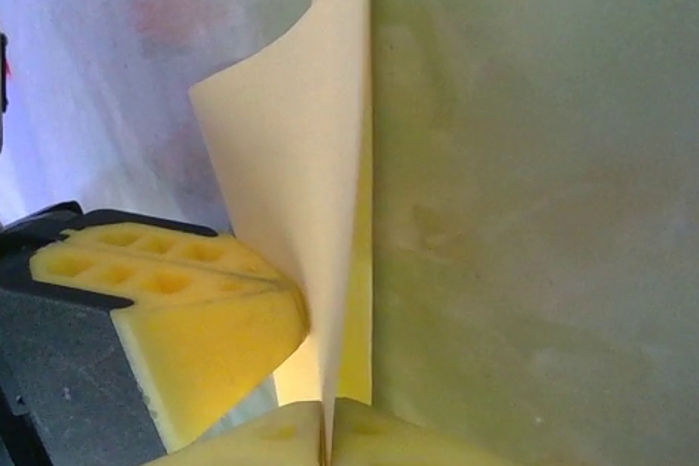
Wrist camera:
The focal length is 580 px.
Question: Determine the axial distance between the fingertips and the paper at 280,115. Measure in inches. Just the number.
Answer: 1.8

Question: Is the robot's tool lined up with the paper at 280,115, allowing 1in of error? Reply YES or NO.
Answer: NO

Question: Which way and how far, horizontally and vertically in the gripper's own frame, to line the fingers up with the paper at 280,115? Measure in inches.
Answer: 0.3 left, 1.5 up

